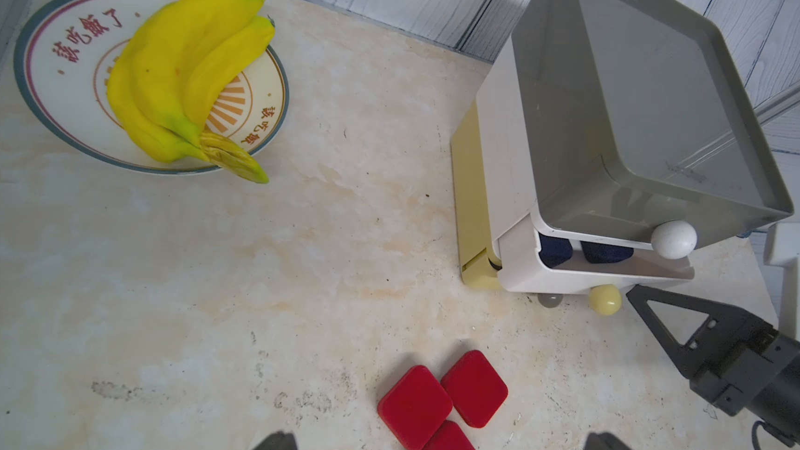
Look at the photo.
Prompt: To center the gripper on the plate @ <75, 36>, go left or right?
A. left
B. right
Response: A.

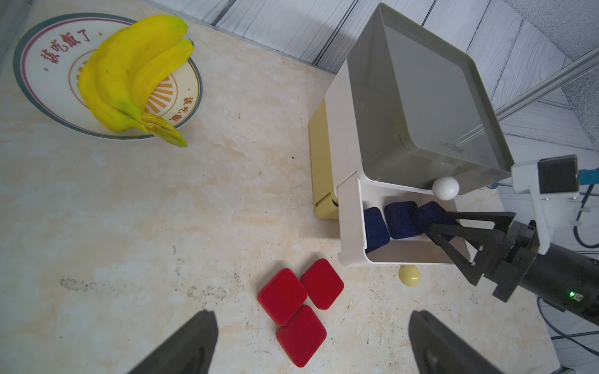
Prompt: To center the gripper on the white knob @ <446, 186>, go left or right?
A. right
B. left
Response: A.

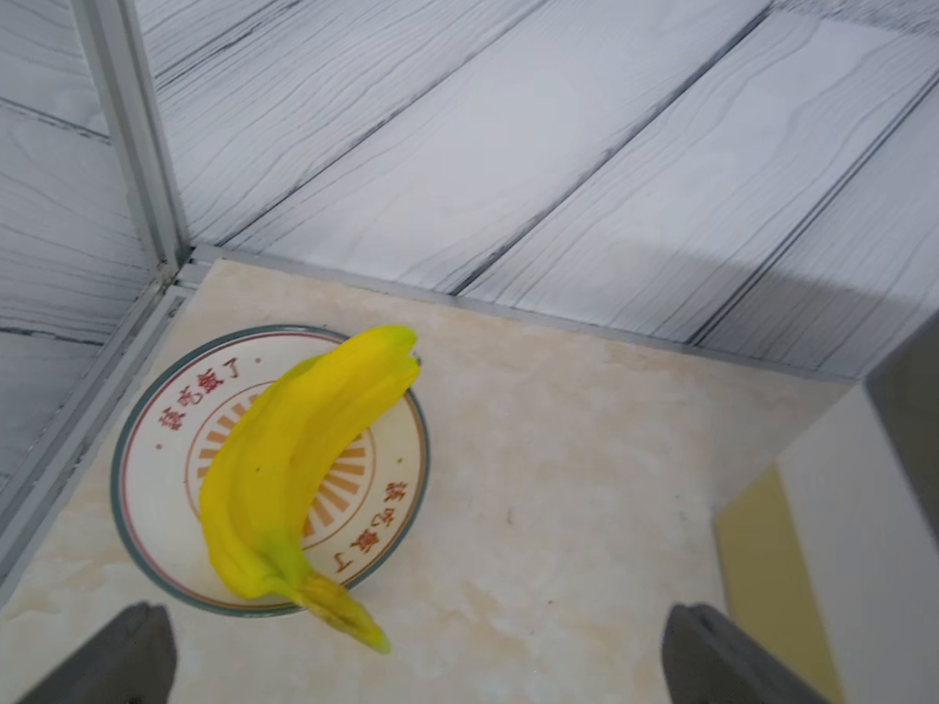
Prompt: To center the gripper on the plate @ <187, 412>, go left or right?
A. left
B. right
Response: A.

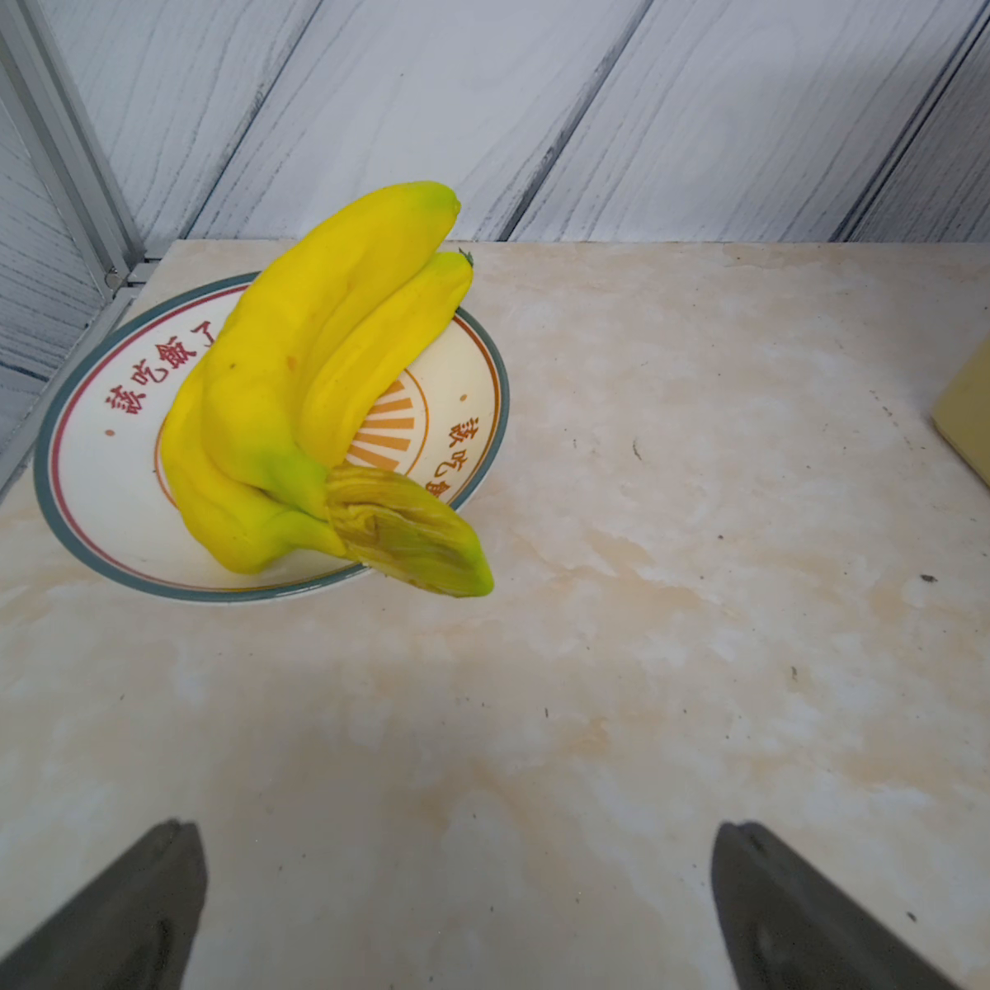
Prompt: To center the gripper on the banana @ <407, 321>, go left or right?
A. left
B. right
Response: A.

